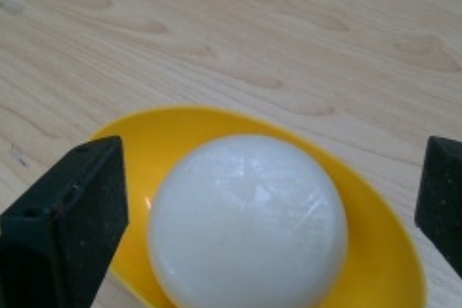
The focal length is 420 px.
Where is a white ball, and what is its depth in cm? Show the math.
Pixel: (249, 232)
Edge pixels: (149, 236), (346, 236)
Apparent size = 346 - 149 = 197 px
Actual size ≈ 6.2 cm
Distance = focal length × actual size / apparent size = 420 × 6.2 / 197 = 13.2 cm
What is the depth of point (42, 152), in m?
0.223
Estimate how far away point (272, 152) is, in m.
0.139
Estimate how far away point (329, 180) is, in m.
0.137
